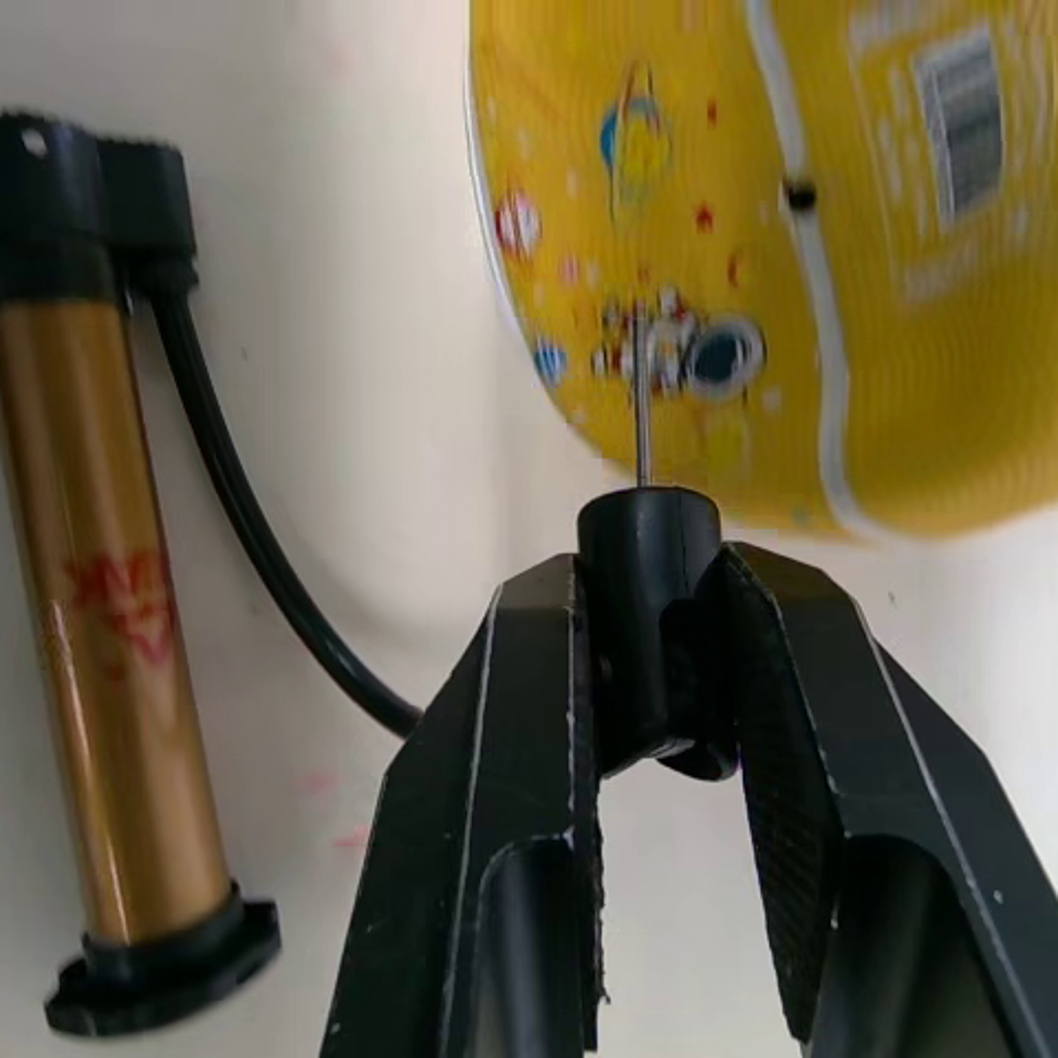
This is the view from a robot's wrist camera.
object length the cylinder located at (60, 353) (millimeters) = 121
